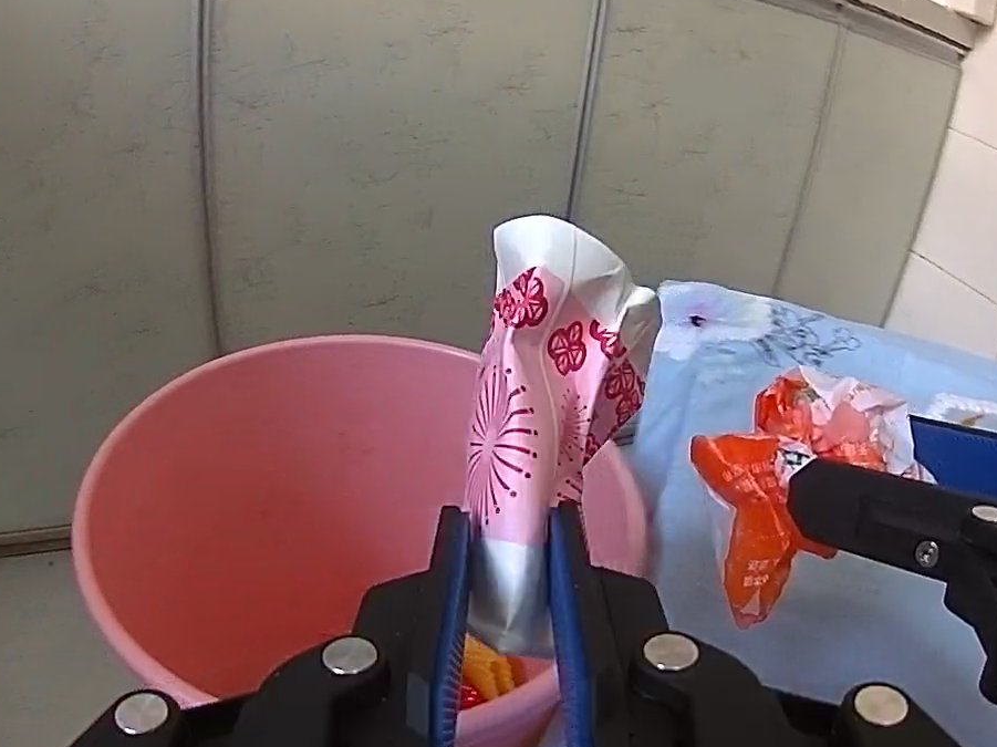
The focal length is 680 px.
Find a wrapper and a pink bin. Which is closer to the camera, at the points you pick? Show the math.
Wrapper: pixel (573, 330), depth ≈ 13.7 cm
Pink bin: pixel (279, 480), depth ≈ 35.5 cm
Comparison: 13.7 < 35.5
Closer to the camera: wrapper
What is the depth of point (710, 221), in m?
0.878
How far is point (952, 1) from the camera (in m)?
0.844
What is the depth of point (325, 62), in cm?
57.0
